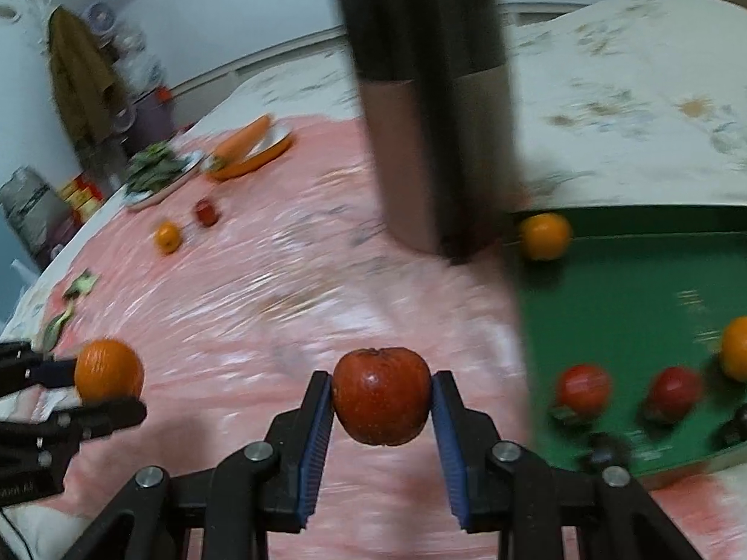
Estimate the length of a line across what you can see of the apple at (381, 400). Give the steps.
Real size ≈ 3.0 cm
Opposite edges: (379, 348), (383, 446)
Size in pixels = √((383 − 379)² + (446 − 348)²) = 98 px
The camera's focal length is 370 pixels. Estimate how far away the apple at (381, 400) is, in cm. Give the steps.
Depth = focal length × real size / size in pixels = 370 × 3.0 / 98 = 11.3 cm
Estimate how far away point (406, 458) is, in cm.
17.5
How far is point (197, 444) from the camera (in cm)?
20.1
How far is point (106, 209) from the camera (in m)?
0.663
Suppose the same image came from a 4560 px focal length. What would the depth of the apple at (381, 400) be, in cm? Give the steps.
Depth = focal length × real size / size in pixels = 4560 × 3.0 / 98 = 139.6 cm
